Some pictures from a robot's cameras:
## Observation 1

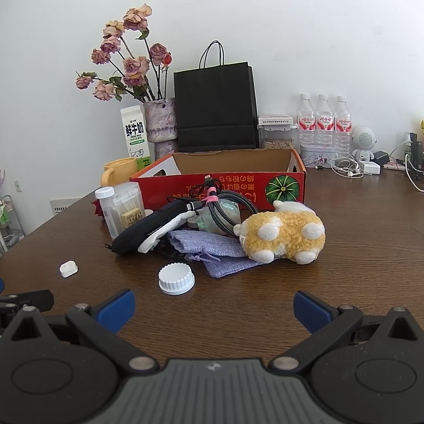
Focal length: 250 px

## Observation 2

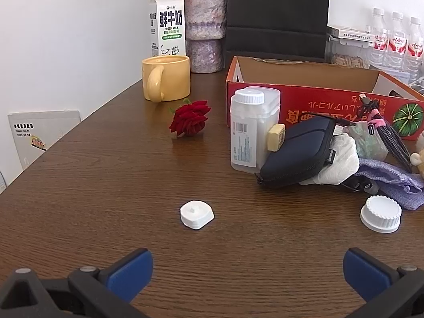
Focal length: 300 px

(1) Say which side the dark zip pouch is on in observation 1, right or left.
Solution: Left
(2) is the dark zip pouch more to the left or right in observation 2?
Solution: Right
